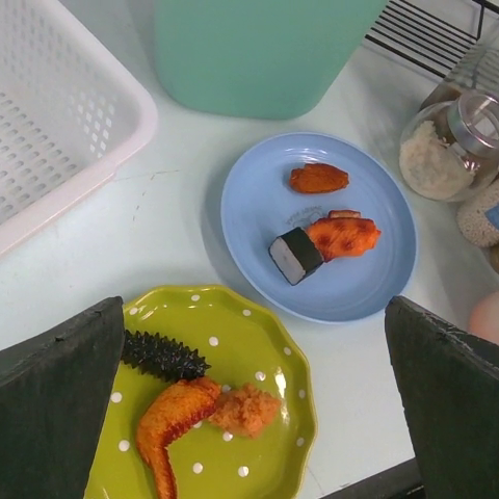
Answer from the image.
Operator: If something struck the blue plate at pixel (351, 286) on its left as seen in the photo, would the blue plate at pixel (351, 286) move toward the middle or the edge of the frame?
Robot: the edge
Operator: If a spotlight crossed the photo starting at the right edge, would it light the blue plate at pixel (351, 286) before or after lighting the centre?
Robot: before
